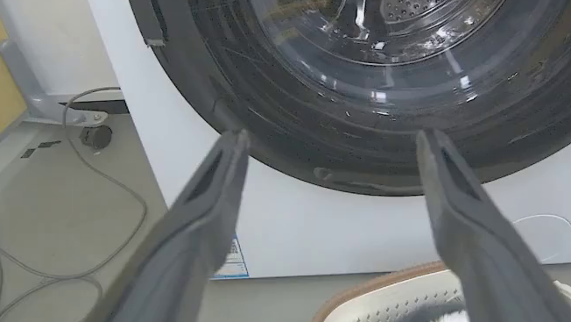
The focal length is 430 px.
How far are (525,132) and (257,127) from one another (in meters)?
0.28

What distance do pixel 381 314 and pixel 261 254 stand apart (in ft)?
0.65

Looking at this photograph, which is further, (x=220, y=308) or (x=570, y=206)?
(x=220, y=308)

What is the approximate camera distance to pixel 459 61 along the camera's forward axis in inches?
17.24

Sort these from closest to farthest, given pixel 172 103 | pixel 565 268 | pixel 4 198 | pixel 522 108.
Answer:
pixel 522 108 < pixel 172 103 < pixel 565 268 < pixel 4 198

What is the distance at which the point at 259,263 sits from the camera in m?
0.66

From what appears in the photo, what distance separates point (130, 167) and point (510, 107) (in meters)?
0.81

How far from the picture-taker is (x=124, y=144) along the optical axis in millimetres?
1068

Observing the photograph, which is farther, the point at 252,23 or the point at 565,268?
the point at 565,268

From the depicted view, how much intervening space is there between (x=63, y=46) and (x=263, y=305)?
0.79 metres

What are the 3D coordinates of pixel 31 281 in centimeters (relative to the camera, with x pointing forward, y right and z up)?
(79.8, -42.9, -20.1)

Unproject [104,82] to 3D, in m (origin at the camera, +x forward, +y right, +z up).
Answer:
(1.111, -0.448, 0.195)

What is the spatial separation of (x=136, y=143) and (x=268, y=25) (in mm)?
719

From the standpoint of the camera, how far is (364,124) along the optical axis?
458 mm

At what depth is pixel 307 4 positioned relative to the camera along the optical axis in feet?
1.39

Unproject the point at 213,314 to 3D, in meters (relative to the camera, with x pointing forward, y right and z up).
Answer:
(0.681, -0.106, -0.227)

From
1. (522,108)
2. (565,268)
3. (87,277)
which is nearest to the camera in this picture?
(522,108)

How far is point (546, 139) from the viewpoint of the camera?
416 mm

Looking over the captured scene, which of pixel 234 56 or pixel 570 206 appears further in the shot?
pixel 570 206

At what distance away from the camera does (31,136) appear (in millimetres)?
1136

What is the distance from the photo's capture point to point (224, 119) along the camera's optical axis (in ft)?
1.47

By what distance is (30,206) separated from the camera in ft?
3.12

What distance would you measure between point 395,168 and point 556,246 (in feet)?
1.03
